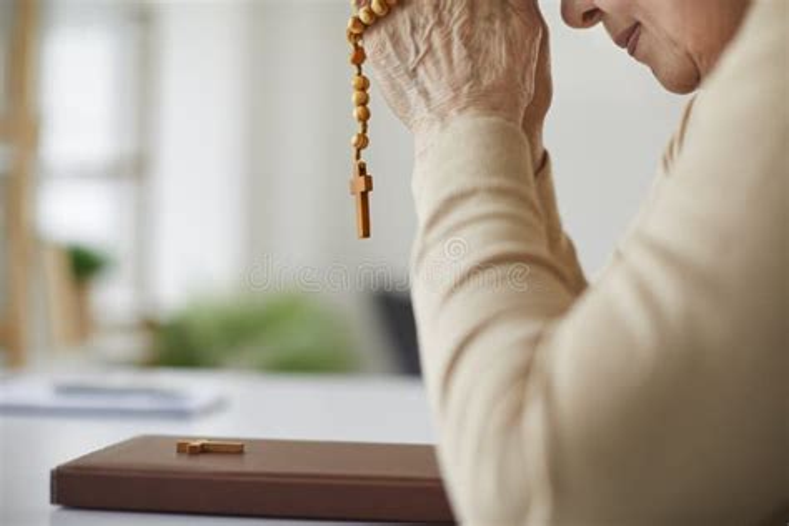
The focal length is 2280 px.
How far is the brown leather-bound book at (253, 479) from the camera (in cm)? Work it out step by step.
Endpoints: (51, 471), (442, 484)
True size: about 17.8 cm
Apparent size = sqrt((442 - 51)^2 + (484 - 471)^2) = 391 px
Distance from the camera = focal length * true size / apparent size = 2280 * 17.8 / 391 = 103.8 cm
